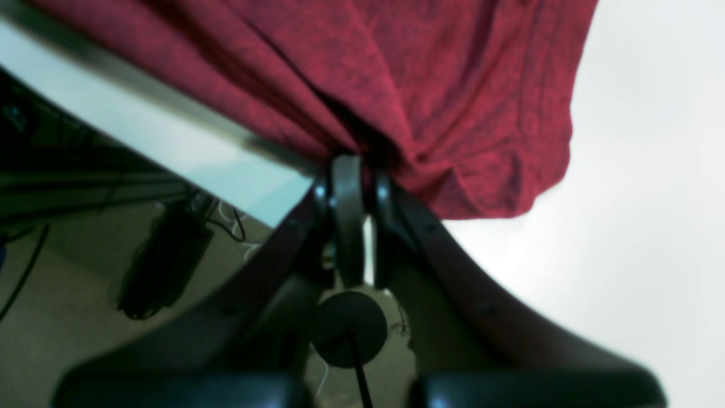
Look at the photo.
Question: From the camera's viewpoint, is the spot at pixel column 610, row 35 closer in than the spot at pixel column 251, row 242?
Answer: Yes.

Question: Would the spot at pixel column 664, row 342 be farther from the viewpoint than the spot at pixel column 336, row 337?
Answer: No.

Question: How far away from the viewer does the spot at pixel column 472, row 349 sit? (in inches) Roughly is fine. Use a full sentence.
Answer: Measured from the camera, the spot at pixel column 472, row 349 is 2 inches away.

Question: Please report the distance between the lens and the spot at pixel column 667, row 344. (in inches) Roughly is fine. Use a full sentence.
Answer: From where the picture was taken, the spot at pixel column 667, row 344 is about 6 inches away.

Question: So is the spot at pixel column 657, row 30 further from the camera than 2.1 inches, would you say?
Answer: Yes.

